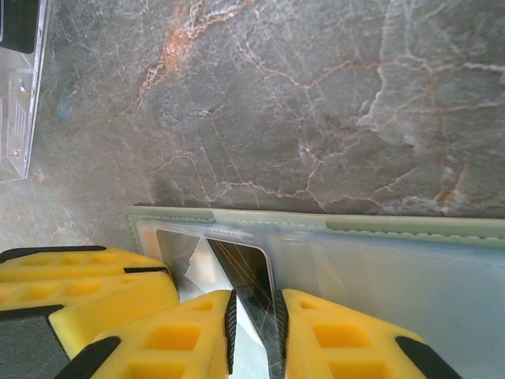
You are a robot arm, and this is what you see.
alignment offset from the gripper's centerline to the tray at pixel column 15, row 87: Left: 132 mm; up: 48 mm.
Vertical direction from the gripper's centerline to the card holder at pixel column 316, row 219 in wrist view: Up.
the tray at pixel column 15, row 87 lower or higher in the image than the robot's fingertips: Higher.
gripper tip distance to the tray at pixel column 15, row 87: 176 mm.
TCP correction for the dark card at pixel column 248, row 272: Left: 3 mm; up: 0 mm.
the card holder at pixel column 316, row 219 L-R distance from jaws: Right: 16 mm.
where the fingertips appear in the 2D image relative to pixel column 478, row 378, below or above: Above.
